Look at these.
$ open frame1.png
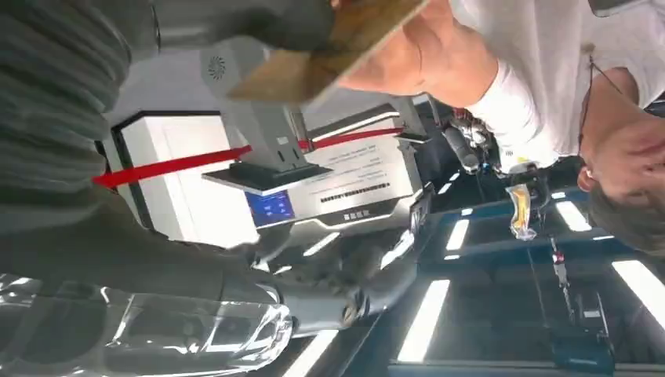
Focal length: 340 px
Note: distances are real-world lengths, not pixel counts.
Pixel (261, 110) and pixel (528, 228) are one hundred twenty-nine centimetres apart.
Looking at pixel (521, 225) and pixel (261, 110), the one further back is pixel (521, 225).
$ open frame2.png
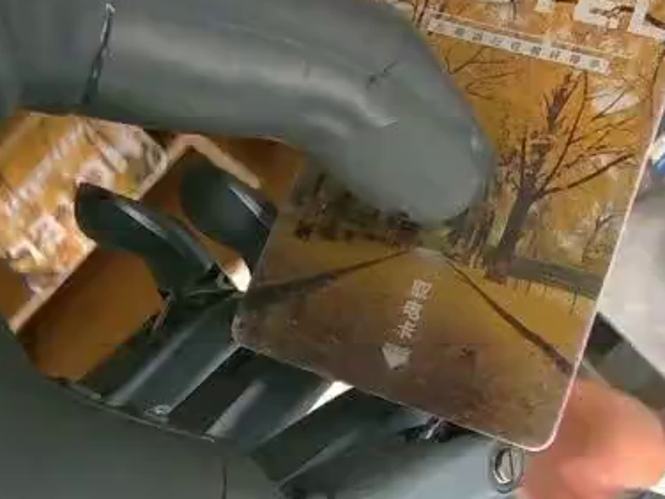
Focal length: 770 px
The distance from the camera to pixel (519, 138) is thirteen centimetres.
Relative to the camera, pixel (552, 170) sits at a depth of twelve centimetres.
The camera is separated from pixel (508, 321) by twelve centimetres.
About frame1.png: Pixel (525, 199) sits one hundred fifty-four centimetres from the camera.
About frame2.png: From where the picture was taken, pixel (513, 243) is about twelve centimetres away.
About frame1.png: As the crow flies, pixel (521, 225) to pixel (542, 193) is eighteen centimetres.
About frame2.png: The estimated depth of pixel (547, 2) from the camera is thirteen centimetres.
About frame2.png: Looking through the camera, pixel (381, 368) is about thirteen centimetres away.
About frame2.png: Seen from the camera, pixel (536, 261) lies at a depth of twelve centimetres.
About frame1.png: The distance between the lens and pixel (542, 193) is one hundred fifty-eight centimetres.
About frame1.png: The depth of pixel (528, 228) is one hundred fifty-five centimetres.
